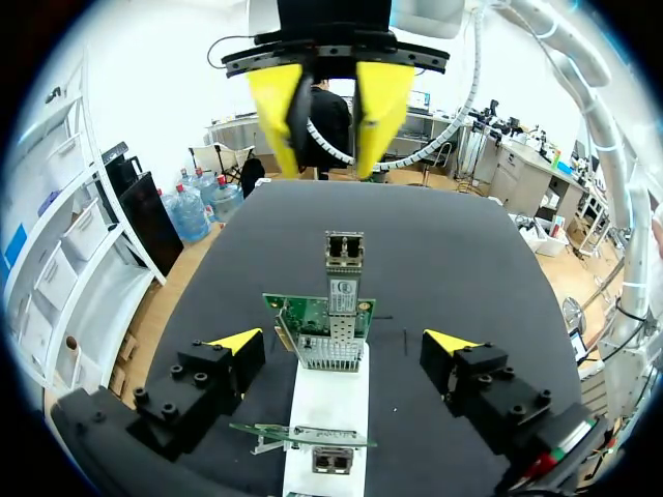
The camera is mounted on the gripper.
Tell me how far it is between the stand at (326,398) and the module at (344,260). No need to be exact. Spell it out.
One hundred seventy millimetres
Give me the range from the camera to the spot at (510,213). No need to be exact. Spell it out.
One thousand four hundred sixty-three millimetres
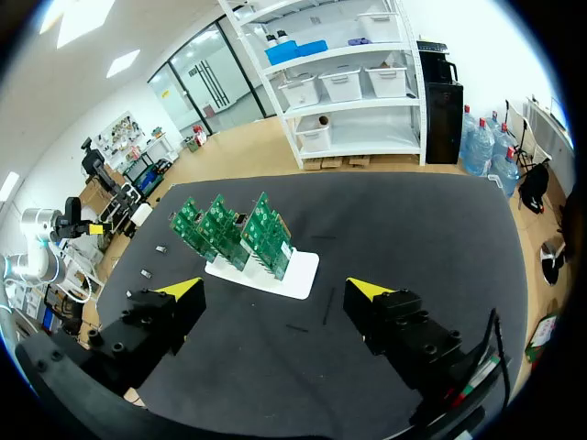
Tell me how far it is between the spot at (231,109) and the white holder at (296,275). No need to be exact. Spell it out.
Three thousand eight hundred seventy-seven millimetres
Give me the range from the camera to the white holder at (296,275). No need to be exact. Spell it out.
Two hundred ninety-four millimetres
